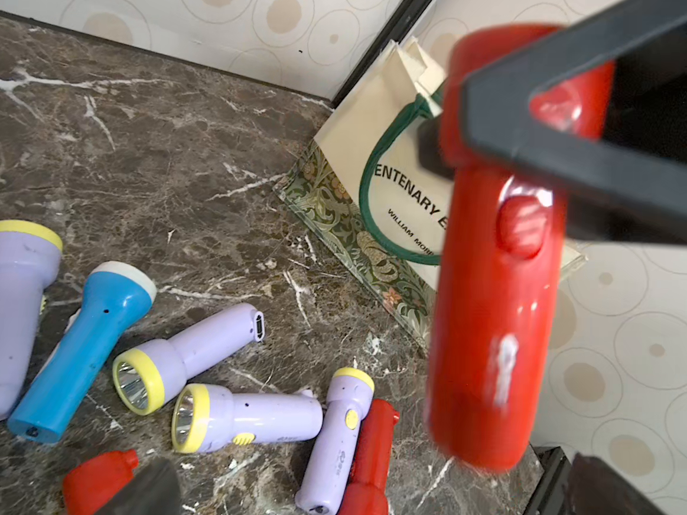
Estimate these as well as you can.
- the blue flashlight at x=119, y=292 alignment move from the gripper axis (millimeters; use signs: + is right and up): [-186, -67]
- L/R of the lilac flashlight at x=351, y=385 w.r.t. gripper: left
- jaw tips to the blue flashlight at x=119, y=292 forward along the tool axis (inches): 7.4
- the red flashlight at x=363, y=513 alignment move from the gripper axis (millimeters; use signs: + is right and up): [-7, -239]
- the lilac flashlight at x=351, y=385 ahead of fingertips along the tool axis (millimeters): 231
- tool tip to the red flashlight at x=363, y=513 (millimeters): 278
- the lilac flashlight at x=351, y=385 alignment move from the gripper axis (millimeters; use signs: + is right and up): [-20, -194]
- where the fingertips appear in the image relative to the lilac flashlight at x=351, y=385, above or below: below
